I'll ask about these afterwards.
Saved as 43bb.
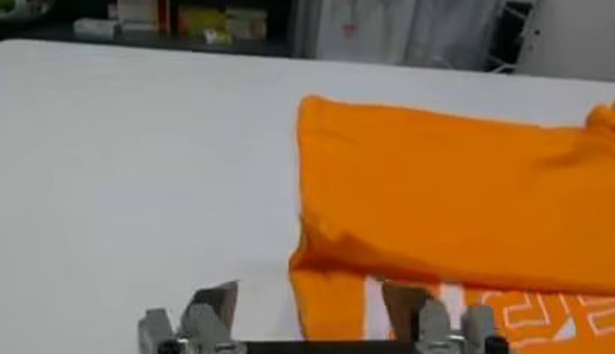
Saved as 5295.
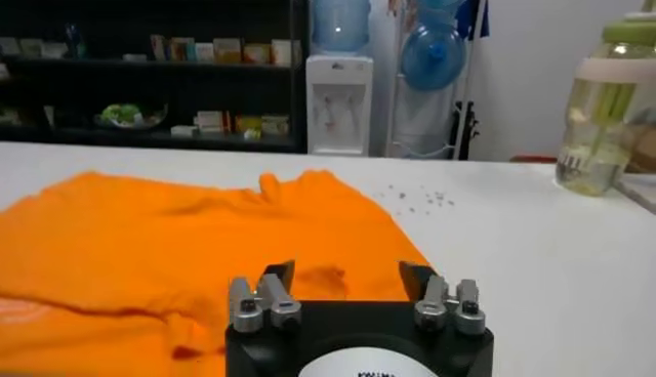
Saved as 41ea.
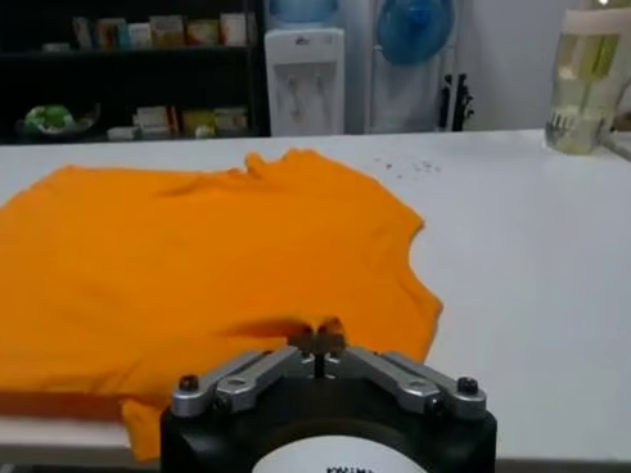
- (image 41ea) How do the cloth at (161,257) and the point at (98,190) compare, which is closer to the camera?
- The cloth at (161,257).
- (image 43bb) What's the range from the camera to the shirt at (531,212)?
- 0.373 meters from the camera.
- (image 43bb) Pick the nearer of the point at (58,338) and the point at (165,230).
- Closer: the point at (58,338)
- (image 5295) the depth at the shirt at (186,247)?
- Its depth is about 0.374 meters.
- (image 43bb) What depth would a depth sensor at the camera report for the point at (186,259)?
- 0.289 meters.
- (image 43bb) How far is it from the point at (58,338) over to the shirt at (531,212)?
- Roughly 0.322 meters in a straight line.
